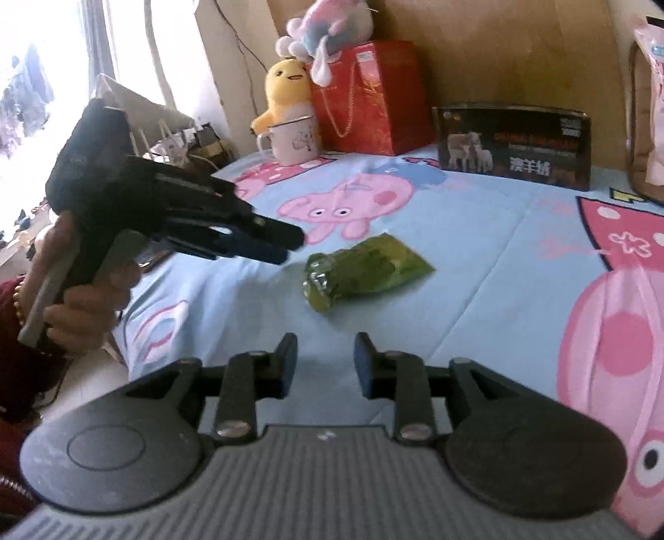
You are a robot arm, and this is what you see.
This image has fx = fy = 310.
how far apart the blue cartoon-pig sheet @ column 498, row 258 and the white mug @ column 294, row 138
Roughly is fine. Roughly 45 cm
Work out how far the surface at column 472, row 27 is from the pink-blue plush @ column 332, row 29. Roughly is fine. Roughly 23 cm
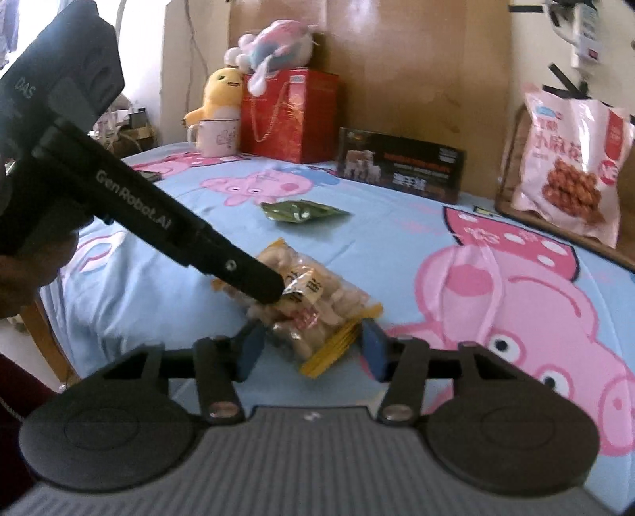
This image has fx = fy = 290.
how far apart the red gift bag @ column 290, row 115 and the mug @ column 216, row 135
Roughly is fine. Roughly 16 cm
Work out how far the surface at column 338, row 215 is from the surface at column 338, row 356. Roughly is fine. Roughly 20 cm
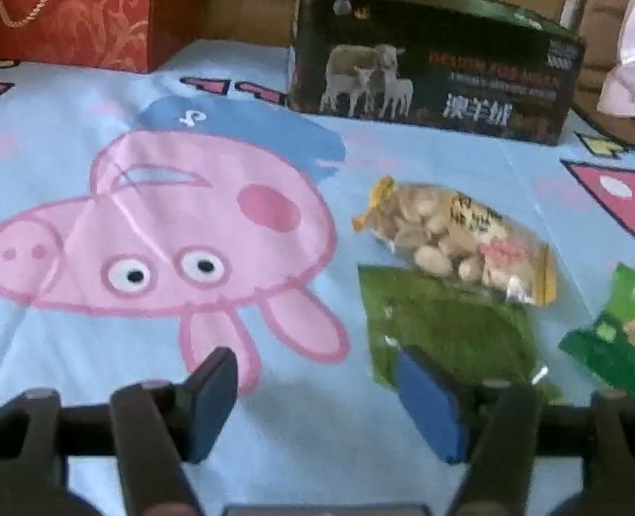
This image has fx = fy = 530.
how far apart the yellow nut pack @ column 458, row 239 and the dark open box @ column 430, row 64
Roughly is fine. Roughly 15 cm
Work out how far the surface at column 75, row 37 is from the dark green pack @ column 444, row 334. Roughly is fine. Roughly 34 cm
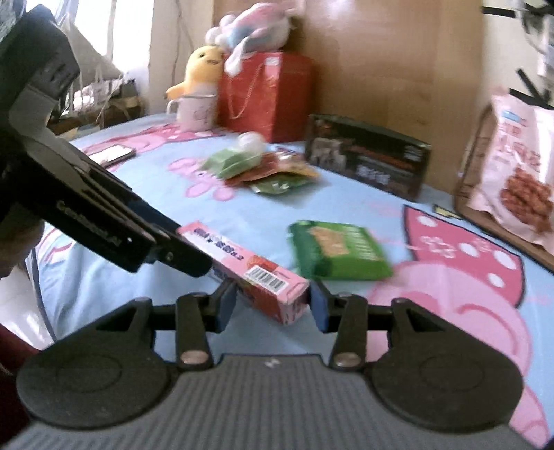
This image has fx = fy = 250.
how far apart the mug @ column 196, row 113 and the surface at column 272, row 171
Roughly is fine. Roughly 33 cm
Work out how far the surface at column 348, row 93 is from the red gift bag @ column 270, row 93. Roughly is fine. Roughly 17 cm
